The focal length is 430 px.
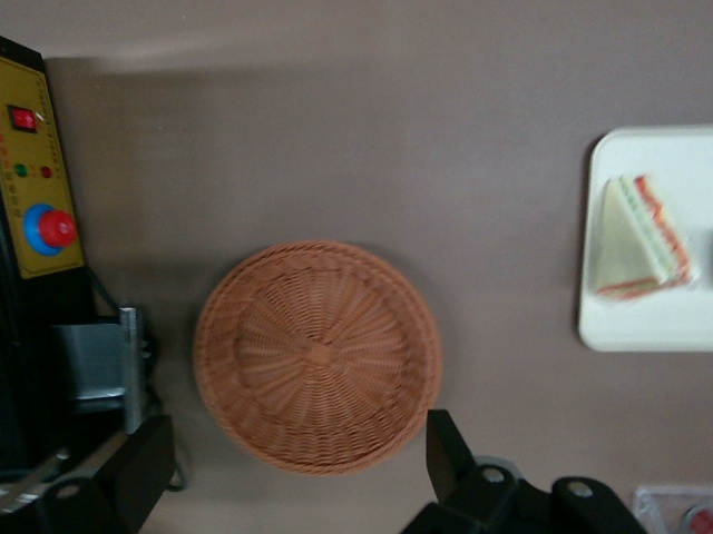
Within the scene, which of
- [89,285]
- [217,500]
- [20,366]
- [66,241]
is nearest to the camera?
[20,366]

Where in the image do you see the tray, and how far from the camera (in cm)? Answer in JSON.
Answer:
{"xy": [636, 333], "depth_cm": 54.0}

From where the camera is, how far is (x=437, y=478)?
0.432 ft

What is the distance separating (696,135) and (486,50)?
0.861 feet

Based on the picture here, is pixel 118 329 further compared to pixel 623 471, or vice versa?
pixel 623 471

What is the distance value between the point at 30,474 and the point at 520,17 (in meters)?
0.732

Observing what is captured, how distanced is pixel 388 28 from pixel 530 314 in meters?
0.385

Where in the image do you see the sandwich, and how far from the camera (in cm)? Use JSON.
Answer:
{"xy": [638, 239], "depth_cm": 47.7}

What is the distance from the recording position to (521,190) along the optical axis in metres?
0.518

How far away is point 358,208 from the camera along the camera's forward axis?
531mm

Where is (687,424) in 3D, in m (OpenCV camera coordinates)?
(0.426, 0.197, 0.558)

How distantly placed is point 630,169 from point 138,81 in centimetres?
59.7

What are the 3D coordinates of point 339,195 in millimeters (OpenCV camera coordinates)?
(-25, -95, 529)

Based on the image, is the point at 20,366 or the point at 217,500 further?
the point at 217,500

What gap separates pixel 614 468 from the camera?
574mm

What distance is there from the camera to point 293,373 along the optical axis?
22.04 inches

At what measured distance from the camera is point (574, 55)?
0.490 metres

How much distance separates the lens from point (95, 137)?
533 mm

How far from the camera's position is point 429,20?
0.492m

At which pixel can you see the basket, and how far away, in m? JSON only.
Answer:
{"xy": [316, 355], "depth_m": 0.555}
